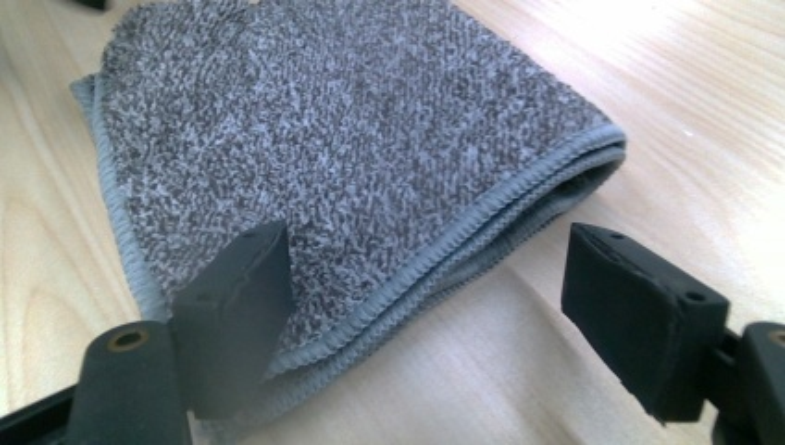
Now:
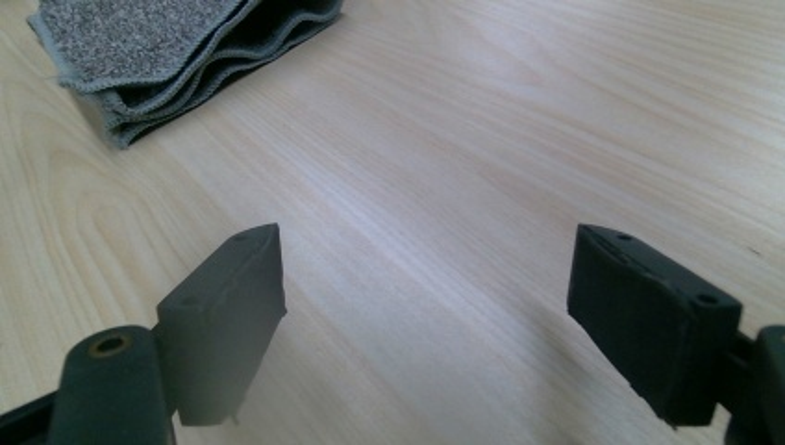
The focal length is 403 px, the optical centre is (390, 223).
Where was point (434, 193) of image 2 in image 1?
out of view
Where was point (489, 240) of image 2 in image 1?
out of view
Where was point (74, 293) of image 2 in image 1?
out of view
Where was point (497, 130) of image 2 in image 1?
out of view
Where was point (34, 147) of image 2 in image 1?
[47, 387]
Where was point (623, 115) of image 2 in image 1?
out of view
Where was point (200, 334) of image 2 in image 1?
on the gripper
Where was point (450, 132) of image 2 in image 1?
out of view
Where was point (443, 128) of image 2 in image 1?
out of view
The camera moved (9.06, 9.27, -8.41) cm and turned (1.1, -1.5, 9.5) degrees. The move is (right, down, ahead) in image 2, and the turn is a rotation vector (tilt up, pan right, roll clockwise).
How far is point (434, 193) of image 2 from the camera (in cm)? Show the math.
Match in image 1: out of view, so can't triangulate
Depth by eye ≈ 14.7 cm
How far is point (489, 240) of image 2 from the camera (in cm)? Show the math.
Match in image 1: out of view, so can't triangulate
Depth by eye ≈ 13.4 cm
